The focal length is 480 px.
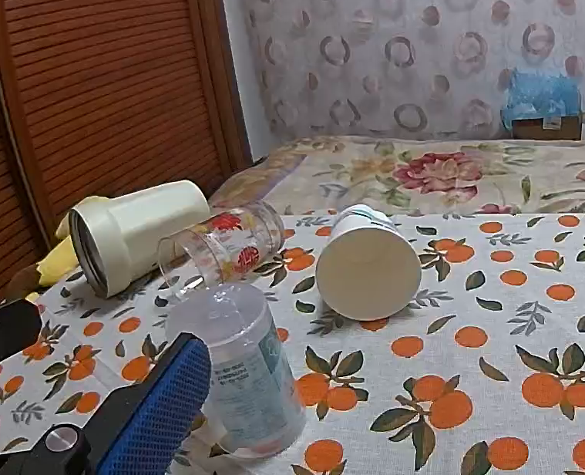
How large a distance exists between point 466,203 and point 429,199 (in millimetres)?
99

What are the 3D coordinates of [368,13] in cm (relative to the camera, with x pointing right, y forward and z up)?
(31.7, 202.5, 104.3)

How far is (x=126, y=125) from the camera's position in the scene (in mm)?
1159

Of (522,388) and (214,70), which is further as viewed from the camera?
(214,70)

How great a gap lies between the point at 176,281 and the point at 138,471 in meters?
0.370

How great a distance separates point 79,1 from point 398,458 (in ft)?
3.759

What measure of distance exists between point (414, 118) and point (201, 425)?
2111 millimetres

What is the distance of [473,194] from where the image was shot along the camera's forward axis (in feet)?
3.628

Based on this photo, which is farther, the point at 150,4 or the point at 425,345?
the point at 150,4

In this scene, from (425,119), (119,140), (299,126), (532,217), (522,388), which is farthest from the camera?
(299,126)

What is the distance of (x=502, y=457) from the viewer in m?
0.199

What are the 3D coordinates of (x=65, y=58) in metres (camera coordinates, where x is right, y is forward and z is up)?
(-0.546, 0.954, 0.388)

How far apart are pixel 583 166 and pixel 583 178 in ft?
0.331

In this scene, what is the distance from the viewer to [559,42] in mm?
1710

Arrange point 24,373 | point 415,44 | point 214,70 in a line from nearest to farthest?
1. point 24,373
2. point 214,70
3. point 415,44

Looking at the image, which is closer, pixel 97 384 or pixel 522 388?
pixel 522 388

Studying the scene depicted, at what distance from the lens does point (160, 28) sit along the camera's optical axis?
4.027ft

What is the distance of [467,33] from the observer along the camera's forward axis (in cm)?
187.8

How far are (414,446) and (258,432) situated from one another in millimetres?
80

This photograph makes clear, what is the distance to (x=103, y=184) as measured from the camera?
1102mm

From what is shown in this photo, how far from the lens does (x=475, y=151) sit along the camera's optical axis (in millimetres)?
1342

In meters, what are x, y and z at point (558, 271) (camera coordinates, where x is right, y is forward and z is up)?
(0.200, 0.321, -0.028)

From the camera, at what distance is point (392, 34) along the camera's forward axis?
202.3 cm
